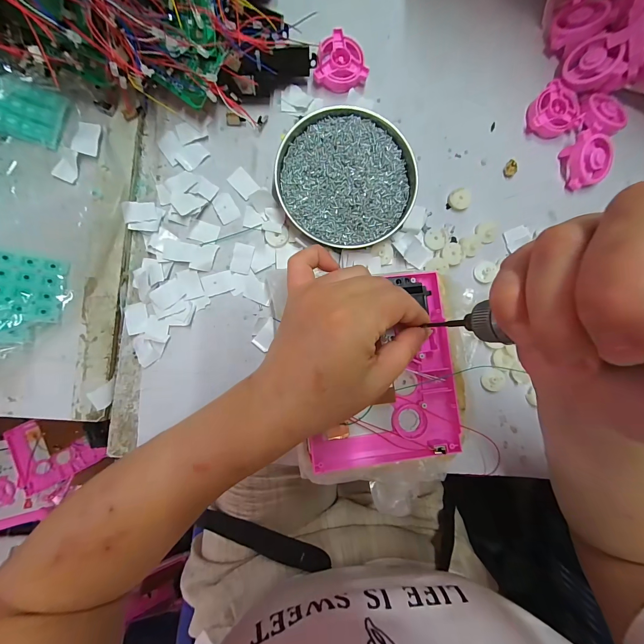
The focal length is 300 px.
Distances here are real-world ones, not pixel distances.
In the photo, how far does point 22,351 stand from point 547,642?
0.461m

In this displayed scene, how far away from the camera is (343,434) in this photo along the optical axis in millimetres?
264

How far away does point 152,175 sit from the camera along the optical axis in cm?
29.2

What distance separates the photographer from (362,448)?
0.264 metres

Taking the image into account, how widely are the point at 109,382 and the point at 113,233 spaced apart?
0.458 ft

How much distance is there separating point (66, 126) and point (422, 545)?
57.6cm

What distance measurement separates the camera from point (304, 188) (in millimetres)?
294

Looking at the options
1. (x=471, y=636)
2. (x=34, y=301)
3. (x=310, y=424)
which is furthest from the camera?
(x=34, y=301)

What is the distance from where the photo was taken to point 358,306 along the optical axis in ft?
0.510

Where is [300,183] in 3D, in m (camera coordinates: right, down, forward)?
(-0.021, -0.138, 0.294)

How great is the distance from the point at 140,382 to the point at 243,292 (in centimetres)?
13.2

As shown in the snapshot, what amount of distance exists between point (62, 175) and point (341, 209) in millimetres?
265

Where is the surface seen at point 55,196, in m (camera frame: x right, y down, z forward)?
(-0.247, -0.116, 0.274)

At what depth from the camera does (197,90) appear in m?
0.270

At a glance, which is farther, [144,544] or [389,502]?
[389,502]

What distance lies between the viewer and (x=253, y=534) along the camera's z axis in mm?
337

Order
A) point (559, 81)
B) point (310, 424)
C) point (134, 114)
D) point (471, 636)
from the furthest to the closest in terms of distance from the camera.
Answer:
point (559, 81) → point (134, 114) → point (471, 636) → point (310, 424)

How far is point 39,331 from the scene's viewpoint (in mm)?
268

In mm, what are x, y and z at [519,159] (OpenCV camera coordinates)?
(214, -177, 321)

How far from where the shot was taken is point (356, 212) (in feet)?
0.961

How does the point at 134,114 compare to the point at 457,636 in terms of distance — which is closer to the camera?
the point at 457,636

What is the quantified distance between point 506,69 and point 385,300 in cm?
36.6
